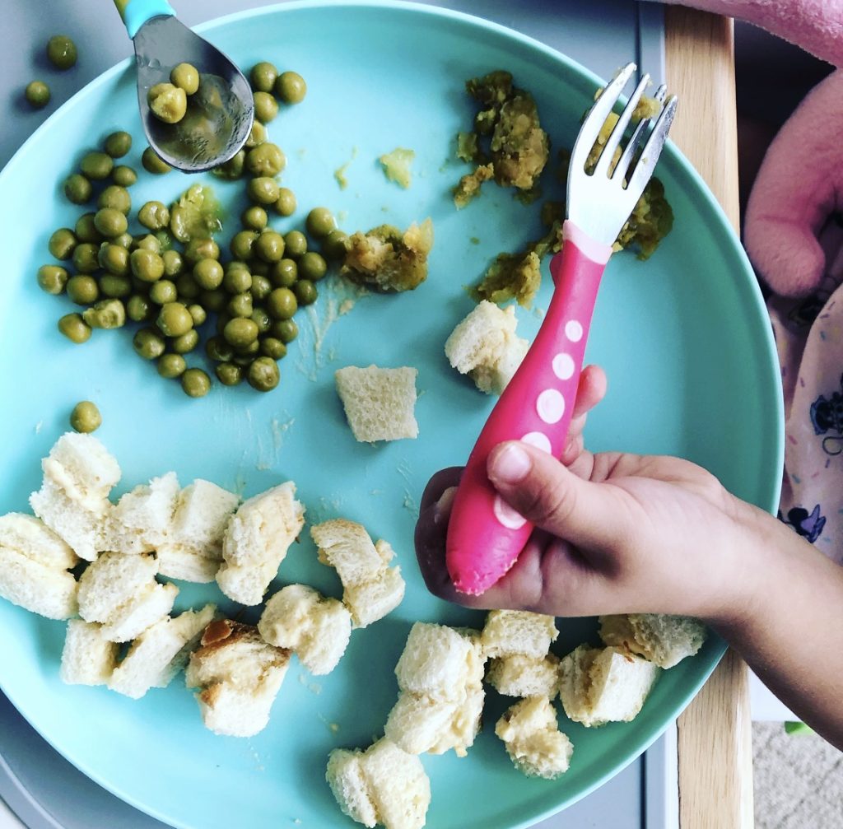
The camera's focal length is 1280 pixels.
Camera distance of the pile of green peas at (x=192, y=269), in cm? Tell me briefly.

Around 36.8 cm.

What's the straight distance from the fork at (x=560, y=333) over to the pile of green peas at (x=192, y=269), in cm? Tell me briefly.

Roughly 11.6 cm in a straight line.

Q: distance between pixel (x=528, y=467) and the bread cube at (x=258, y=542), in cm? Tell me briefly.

Just about 9.2 cm.

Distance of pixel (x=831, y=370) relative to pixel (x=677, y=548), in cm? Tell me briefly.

About 11.7 cm apart.

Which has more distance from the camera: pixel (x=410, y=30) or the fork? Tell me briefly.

Pixel (x=410, y=30) is further.

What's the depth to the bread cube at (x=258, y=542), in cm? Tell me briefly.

Around 34.8 cm.

